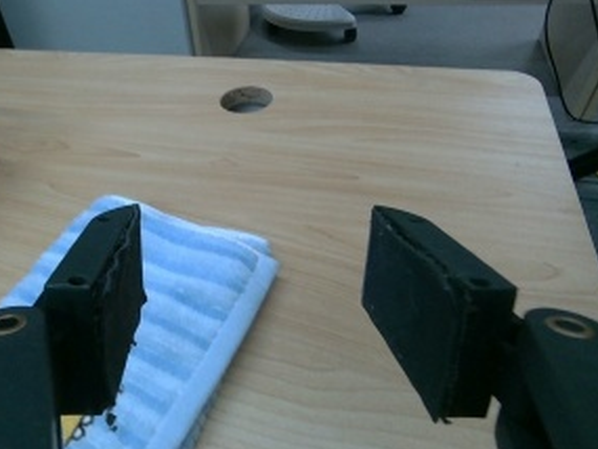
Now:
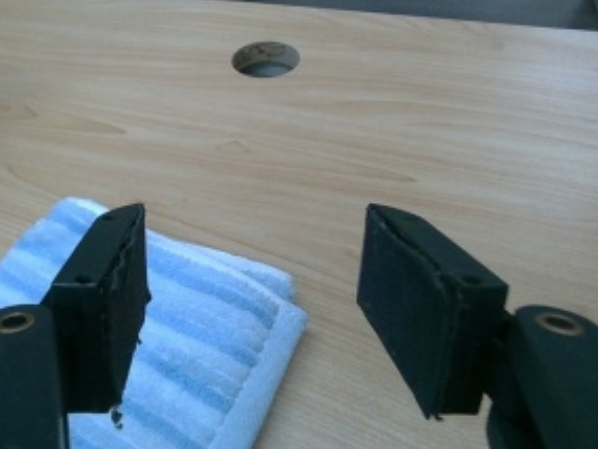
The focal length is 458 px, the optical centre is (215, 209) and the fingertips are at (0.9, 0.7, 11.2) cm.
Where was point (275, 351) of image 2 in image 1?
[257, 284]
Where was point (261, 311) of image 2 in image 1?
[246, 259]
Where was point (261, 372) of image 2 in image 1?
[248, 295]
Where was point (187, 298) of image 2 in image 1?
[194, 254]
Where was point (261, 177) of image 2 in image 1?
[244, 181]
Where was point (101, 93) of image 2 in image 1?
[118, 129]
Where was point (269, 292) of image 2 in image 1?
[251, 248]
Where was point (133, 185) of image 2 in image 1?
[148, 192]
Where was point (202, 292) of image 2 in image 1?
[204, 250]
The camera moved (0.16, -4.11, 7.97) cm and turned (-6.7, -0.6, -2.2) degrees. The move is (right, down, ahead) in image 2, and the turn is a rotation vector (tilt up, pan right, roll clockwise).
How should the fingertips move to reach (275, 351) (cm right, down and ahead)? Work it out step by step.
Match in image 1: (257, 284)
Lens distortion: small
With the camera's turn undone = (257, 284) rotated by (6.7, 0.6, 2.2) degrees = (259, 231)
Shift in y = 231 - 351 = -120 px
Pixels from centre = 231 - 209 = 22 px
Depth = (focal length * move down - pixels from centre * move ahead) / shift = (458 * (-4.11) - 22 * 7.97) / (-120) = (-1882.38 - 175.34) / (-120) = -2057.72 / (-120) = 17.1 cm
Right of the camera = (x - centre x) * depth / focal length = (275 - 215) * 17.1 / 458 = 2.2 cm
Down from the camera = (y - centre y) * depth / focal length = (351 - 209) * 17.1 / 458 = 5.3 cm
Offset = (right, down, depth) - fingertips = (2.2, 5.3, 17.1) - (0.9, 0.7, 11.2) = (1.3, 4.6, 5.9) cm
Would closing now pinch that exact spot? no
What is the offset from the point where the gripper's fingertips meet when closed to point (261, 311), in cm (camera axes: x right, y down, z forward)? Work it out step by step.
Match in image 1: (246, 259)
Lens distortion: small
With the camera's turn undone = (246, 259) rotated by (6.7, 0.6, 2.2) degrees = (250, 207)
Shift in y = 207 - 311 = -104 px
Pixels from centre = 207 - 209 = -2 px
Depth = (focal length * move down - pixels from centre * move ahead) / shift = (458 * (-4.11) - (-2) * 7.97) / (-104) = (-1882.38 - (-15.94)) / (-104) = -1866.44 / (-104) = 17.9 cm
Right of the camera = (x - centre x) * depth / focal length = (261 - 215) * 17.9 / 458 = 1.8 cm
Down from the camera = (y - centre y) * depth / focal length = (311 - 209) * 17.9 / 458 = 4.0 cm
Offset = (right, down, depth) - fingertips = (1.8, 4.0, 17.9) - (0.9, 0.7, 11.2) = (0.9, 3.3, 6.7) cm
Would closing now pinch that exact spot? no
